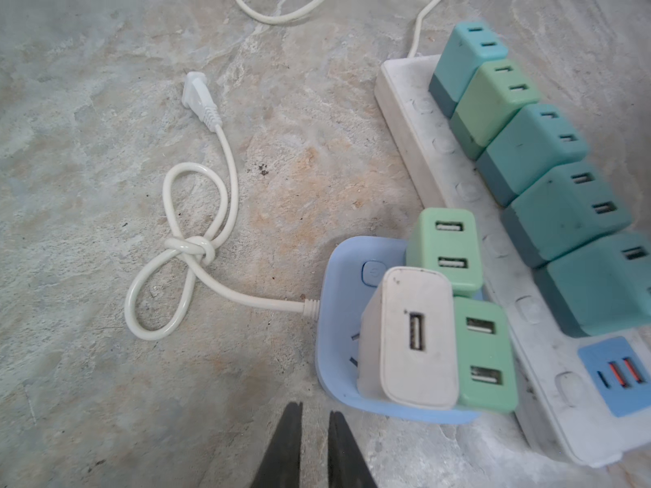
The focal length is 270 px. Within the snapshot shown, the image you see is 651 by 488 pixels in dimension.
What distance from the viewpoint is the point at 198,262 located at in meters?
0.183

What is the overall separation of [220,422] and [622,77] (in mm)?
497

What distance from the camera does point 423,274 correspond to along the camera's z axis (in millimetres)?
115

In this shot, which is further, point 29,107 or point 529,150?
point 29,107

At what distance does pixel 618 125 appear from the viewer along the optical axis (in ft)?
0.939

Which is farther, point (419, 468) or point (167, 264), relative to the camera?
point (167, 264)

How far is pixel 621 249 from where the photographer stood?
13.1cm

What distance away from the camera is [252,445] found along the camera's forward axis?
14.6cm

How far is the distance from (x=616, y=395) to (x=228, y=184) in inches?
10.59

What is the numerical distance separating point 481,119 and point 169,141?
0.797ft

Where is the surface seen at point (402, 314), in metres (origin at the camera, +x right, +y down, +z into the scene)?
(0.030, 0.026, 0.108)

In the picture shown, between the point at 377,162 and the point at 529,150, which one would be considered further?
the point at 377,162

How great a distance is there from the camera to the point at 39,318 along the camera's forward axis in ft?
0.541

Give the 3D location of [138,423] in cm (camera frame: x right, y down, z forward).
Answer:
(-10.6, 9.5, 14.6)

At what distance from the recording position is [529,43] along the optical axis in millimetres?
335

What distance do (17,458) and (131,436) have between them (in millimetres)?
59

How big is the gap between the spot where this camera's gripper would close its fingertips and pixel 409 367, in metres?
0.037

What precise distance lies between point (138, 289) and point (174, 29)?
0.911ft

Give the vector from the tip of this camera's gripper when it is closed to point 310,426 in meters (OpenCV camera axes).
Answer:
(-0.005, 0.044, 0.059)

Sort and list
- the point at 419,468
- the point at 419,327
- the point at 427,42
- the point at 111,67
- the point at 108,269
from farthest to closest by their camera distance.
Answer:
the point at 427,42 → the point at 111,67 → the point at 108,269 → the point at 419,468 → the point at 419,327

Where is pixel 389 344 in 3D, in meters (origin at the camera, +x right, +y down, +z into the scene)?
(0.024, 0.036, 0.103)

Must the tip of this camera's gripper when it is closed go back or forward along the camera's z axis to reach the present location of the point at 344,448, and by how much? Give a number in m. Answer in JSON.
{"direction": "back", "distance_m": 0.024}

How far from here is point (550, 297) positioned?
158mm

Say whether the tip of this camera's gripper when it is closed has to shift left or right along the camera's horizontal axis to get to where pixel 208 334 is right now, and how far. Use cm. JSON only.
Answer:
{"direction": "left", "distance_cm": 7.1}

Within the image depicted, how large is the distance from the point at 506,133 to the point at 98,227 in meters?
0.286

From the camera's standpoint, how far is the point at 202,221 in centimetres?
20.1

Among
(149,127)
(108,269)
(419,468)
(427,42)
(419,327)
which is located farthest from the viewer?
(427,42)
